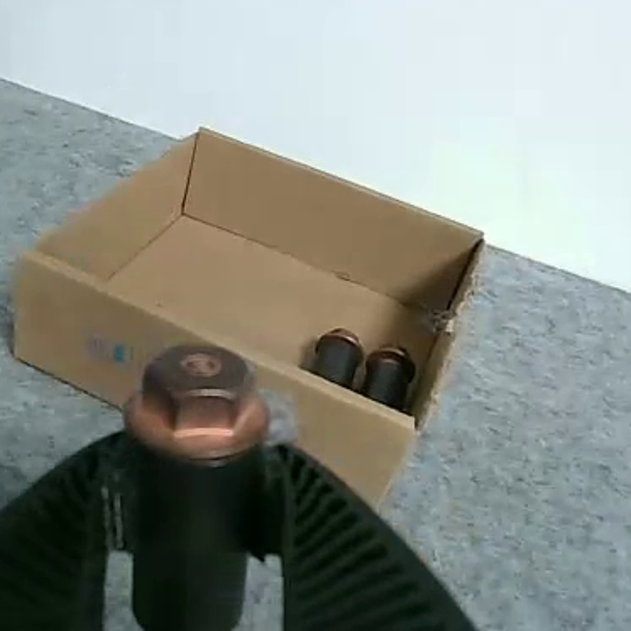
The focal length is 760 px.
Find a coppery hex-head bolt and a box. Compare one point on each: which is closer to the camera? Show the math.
Coppery hex-head bolt: at (200, 406), depth ≈ 10.8 cm
Box: at (229, 246), depth ≈ 39.4 cm
Depths: 10.8 < 39.4
Closer: coppery hex-head bolt
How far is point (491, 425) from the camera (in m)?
0.324
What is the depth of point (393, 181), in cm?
46.0
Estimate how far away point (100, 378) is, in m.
0.284
